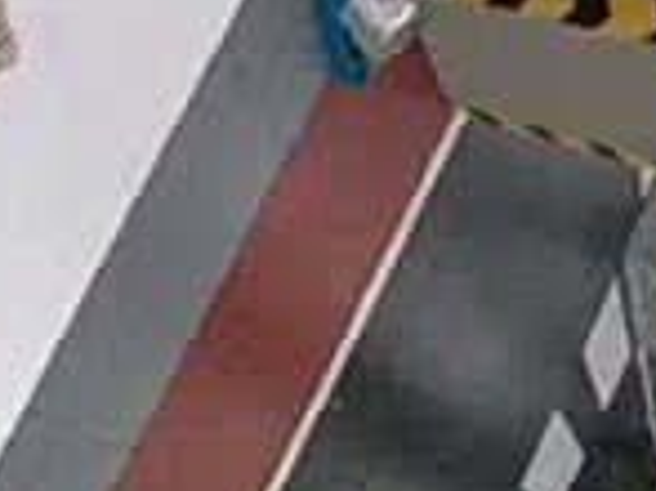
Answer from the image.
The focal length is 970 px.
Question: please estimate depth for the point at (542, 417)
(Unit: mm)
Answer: The point at (542, 417) sits about 6302mm away.

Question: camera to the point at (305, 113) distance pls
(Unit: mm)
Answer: The depth is 2358mm.

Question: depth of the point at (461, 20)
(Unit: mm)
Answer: The depth is 2557mm.

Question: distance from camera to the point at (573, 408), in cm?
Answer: Close to 709.6cm.

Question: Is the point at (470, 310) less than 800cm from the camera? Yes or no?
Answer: yes

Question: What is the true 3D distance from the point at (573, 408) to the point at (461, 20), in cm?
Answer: Close to 503.3cm.

